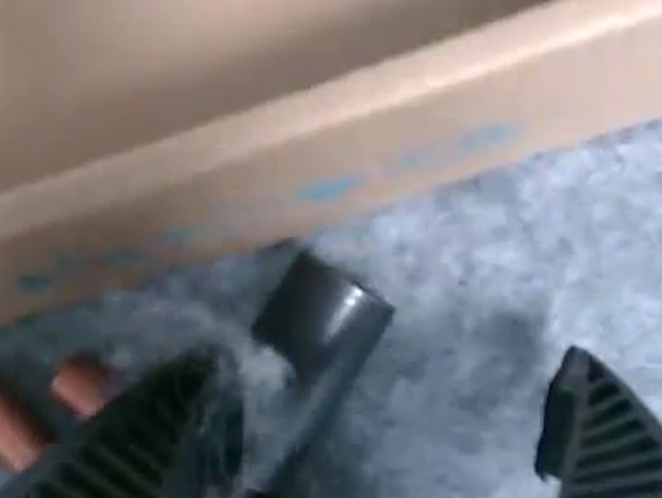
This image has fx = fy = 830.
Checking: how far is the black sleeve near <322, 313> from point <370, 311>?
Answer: approx. 8 millimetres
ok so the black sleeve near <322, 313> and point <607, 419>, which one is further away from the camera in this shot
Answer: the black sleeve near <322, 313>
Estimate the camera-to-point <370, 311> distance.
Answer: approx. 130 millimetres
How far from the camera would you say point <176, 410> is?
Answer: approx. 112 millimetres
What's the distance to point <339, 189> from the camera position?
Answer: approx. 119 millimetres
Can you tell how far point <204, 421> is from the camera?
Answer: approx. 112 millimetres
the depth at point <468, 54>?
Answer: approx. 90 millimetres
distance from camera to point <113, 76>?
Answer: approx. 151 millimetres
